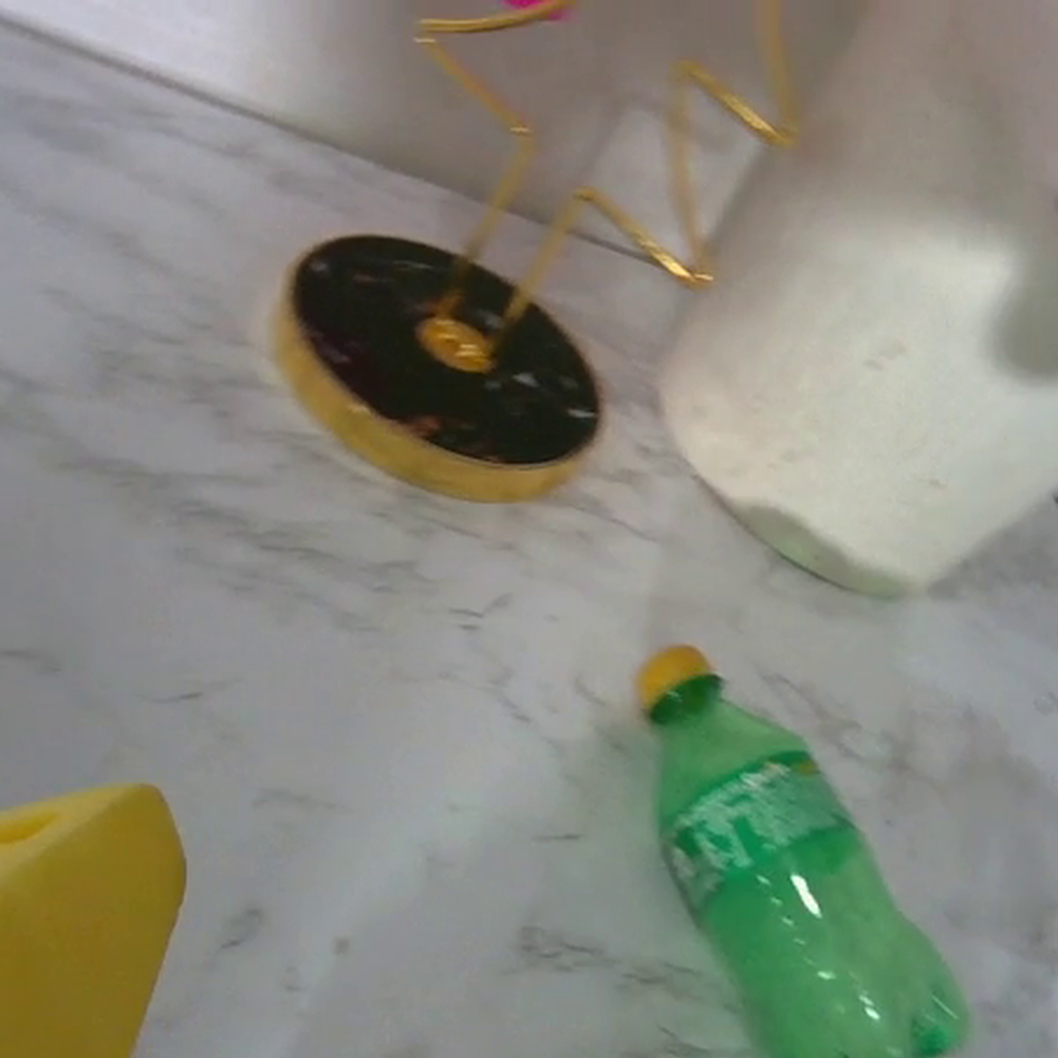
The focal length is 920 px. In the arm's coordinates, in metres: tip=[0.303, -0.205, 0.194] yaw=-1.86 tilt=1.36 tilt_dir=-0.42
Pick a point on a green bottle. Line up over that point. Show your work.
Green bottle: at (807, 898)
Going straight down, the gripper lands: below the picture
Error right in the picture ≈ 0.138 m
Error up in the picture ≈ 0.081 m
Picture right, in the arm's axes = (cos(yaw), sin(yaw)) = (cos(-1.86), sin(-1.86)) = (-0.285, -0.958)
Picture up, in the arm's axes = (-sin(yaw), cos(yaw)) = (0.958, -0.285)
Move = error right × picture right + error up × picture up = 0.138 × (-0.285, -0.958) + 0.081 × (0.958, -0.285) = (0.038, -0.155) m
Goal = tip + move = (0.303, -0.205) + (0.038, -0.155) = (0.341, -0.360) m
Distance to move = √(0.038² + (-0.155)²) = 0.160 m
Lined up to begin with (within 0.02 m)? 0.160 ≥ 0.02, so no
